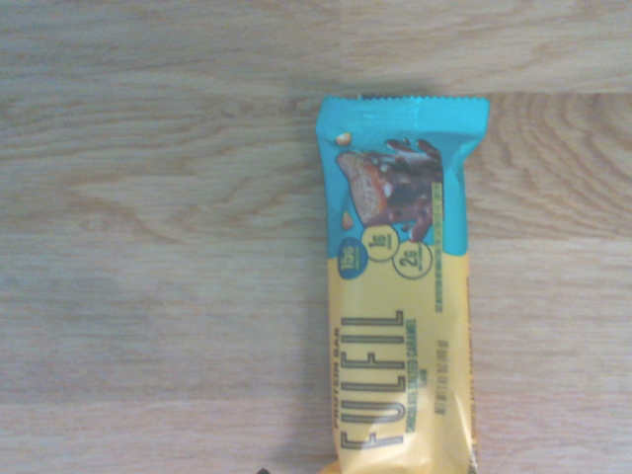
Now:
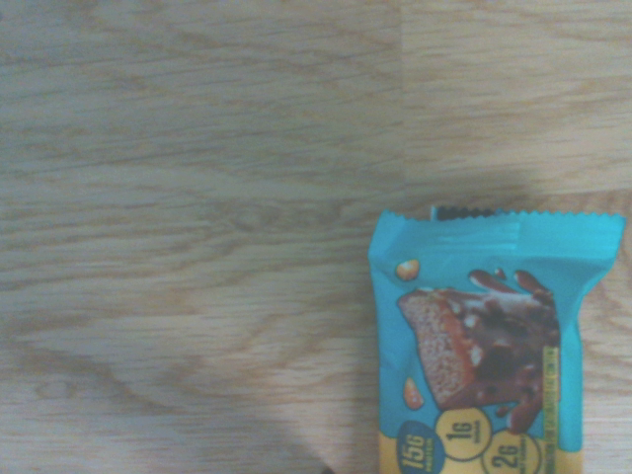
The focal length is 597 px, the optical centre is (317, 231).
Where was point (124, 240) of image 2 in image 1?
[144, 123]
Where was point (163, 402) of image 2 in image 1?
[170, 235]
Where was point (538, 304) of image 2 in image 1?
[430, 158]
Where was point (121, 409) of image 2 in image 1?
[141, 239]
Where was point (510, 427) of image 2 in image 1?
[411, 238]
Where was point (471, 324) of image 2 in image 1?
[384, 169]
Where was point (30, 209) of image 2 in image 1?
[78, 101]
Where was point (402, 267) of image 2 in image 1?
[339, 138]
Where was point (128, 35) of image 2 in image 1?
out of view
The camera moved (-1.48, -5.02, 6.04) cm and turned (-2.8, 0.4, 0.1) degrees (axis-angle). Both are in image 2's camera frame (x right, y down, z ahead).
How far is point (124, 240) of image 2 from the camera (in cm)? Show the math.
Match in image 1: (144, 123)
Lens distortion: small
Without the rotation = (144, 123) rotated by (2.8, -0.4, -0.1) degrees = (137, 93)
Shift in y = 93 − 240 = -147 px
Pixels from centre = 93 − 231 = -138 px
Depth = (focal length × move down − pixels from centre × move ahead) / shift = (597 × (-5.02) − (-138) × 6.04) / (-147) = (-2996.94 − (-833.52)) / (-147) = -2163.42 / (-147) = 14.7 cm
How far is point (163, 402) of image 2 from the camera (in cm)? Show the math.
Match in image 1: (170, 235)
Lens distortion: small
Without the rotation = (170, 235) rotated by (2.8, -0.4, -0.1) degrees = (165, 206)
Shift in y = 206 − 402 = -196 px
Pixels from centre = 206 − 231 = -25 px
Depth = (focal length × move down − pixels from centre × move ahead) / shift = (597 × (-5.02) − (-25) × 6.04) / (-196) = (-2996.94 − (-151)) / (-196) = -2845.94 / (-196) = 14.5 cm
